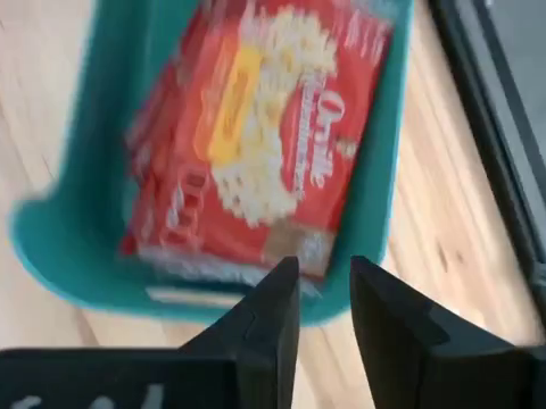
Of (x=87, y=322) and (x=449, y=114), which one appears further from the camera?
(x=449, y=114)

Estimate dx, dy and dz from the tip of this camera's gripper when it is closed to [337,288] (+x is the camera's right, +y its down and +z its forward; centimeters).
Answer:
(2.1, 2.9, 10.3)

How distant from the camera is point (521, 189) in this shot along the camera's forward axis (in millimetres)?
371

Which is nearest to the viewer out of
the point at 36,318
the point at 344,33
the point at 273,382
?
the point at 273,382

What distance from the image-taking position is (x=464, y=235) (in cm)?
35.4

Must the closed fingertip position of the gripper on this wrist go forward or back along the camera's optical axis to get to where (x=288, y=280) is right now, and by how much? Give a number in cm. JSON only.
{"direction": "back", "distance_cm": 2.2}

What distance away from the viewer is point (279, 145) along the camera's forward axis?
212 millimetres

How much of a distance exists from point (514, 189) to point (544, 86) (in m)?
0.136

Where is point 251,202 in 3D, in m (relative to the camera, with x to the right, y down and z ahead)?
(-0.011, -0.001, 0.207)

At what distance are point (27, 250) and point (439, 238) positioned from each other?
32.5cm

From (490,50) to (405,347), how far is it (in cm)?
42.2

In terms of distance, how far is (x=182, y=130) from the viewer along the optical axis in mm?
204

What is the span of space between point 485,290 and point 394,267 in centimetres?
10.6

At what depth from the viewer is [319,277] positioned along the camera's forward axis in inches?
8.46

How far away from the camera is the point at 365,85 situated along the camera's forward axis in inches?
9.14

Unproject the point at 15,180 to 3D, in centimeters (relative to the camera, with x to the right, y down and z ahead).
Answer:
(-18.5, -1.8, 27.3)

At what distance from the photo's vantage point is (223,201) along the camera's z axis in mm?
205

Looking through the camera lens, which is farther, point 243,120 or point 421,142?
point 421,142

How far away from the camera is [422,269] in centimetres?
34.1

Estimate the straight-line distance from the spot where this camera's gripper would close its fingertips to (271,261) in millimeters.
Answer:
106

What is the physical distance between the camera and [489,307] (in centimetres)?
35.4

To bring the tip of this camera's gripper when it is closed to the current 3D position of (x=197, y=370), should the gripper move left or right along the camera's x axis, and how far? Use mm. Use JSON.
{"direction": "left", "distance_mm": 24}

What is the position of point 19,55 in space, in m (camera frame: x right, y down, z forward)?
(-0.186, -0.110, 0.279)

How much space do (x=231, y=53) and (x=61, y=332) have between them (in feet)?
0.749

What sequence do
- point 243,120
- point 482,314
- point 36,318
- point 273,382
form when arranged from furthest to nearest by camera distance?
point 482,314
point 36,318
point 243,120
point 273,382

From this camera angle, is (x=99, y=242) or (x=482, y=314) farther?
(x=482, y=314)
